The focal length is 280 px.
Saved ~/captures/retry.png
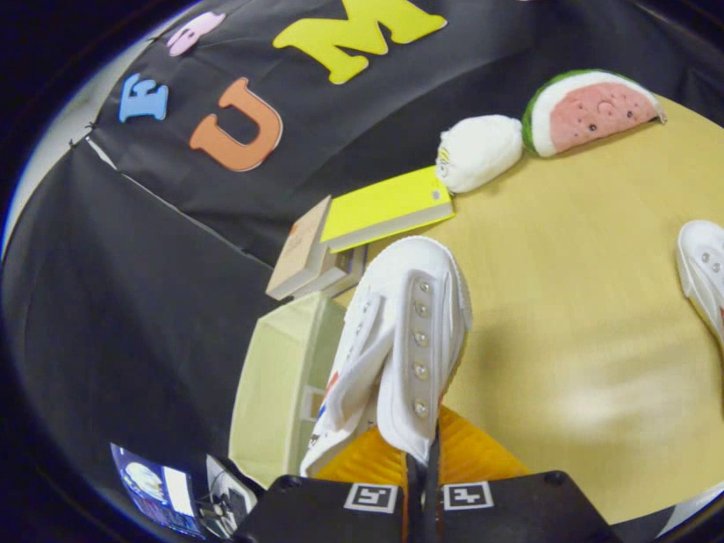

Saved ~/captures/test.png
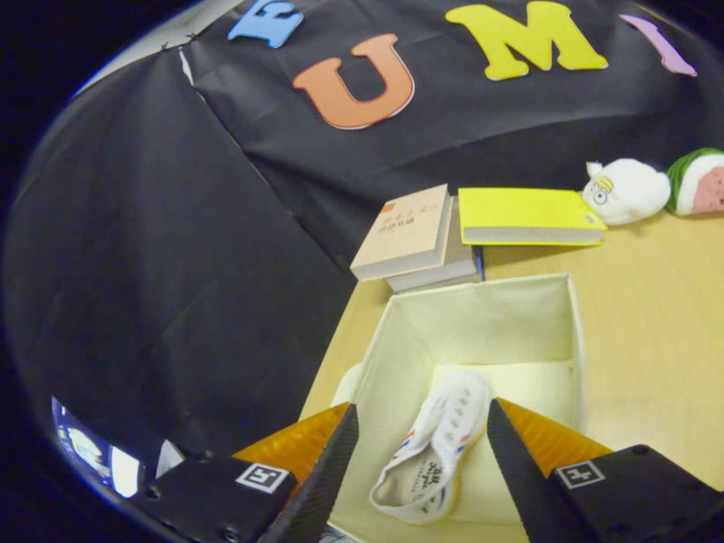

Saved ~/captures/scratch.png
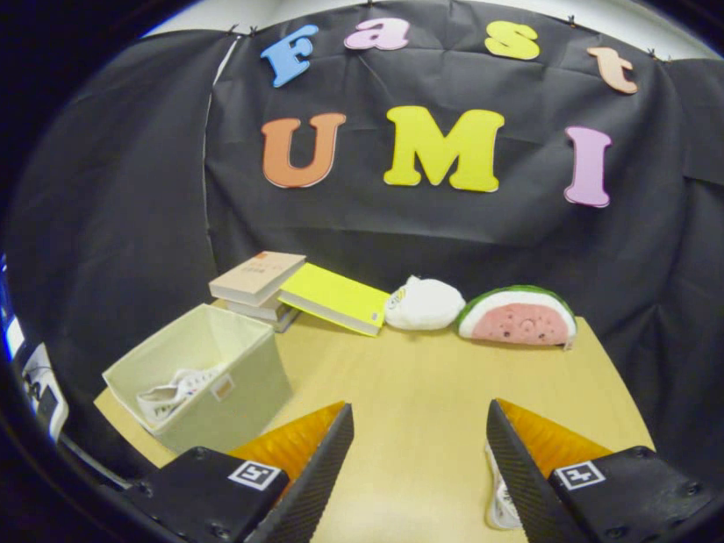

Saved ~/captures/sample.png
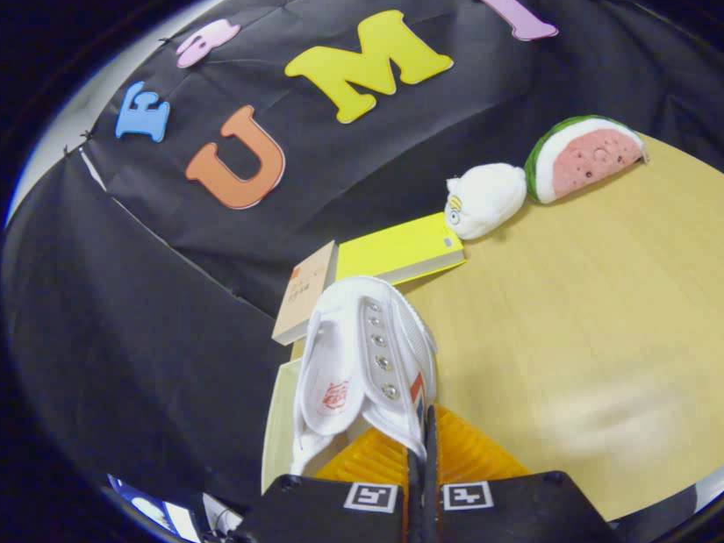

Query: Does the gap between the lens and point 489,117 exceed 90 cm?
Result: nope
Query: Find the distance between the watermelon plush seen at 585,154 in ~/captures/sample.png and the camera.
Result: Maybe 36.1 cm.
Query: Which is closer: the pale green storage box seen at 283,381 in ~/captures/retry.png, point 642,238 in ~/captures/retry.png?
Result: Going with point 642,238 in ~/captures/retry.png.
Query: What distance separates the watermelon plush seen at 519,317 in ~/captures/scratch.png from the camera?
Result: It's about 56.7 cm away.
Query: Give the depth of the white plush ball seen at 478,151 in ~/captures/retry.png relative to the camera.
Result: That's 42.3 cm.
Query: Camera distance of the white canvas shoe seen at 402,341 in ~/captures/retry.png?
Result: Around 12.0 cm.
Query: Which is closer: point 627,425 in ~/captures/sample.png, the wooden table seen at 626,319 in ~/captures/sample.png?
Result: Looks like point 627,425 in ~/captures/sample.png.
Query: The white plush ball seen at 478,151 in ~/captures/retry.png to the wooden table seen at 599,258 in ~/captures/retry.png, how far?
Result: My estimate is 29.7 cm.
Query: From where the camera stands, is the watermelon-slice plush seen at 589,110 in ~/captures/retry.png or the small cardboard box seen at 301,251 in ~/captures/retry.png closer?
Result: Going with the watermelon-slice plush.
